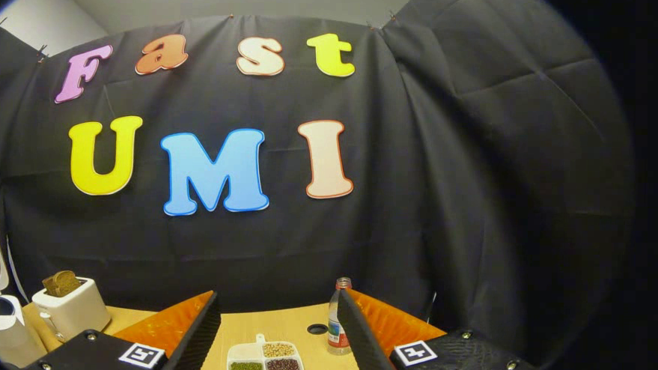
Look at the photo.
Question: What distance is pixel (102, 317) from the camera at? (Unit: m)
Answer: Approx. 0.327m.

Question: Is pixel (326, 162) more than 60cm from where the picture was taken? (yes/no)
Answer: Yes.

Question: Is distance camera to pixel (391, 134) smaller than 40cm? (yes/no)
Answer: No.

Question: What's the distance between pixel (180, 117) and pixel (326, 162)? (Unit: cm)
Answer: Approx. 54.4cm.

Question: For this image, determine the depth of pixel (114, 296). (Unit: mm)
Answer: Approx. 512mm.

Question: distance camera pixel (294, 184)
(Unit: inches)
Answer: Approx. 30.7in.

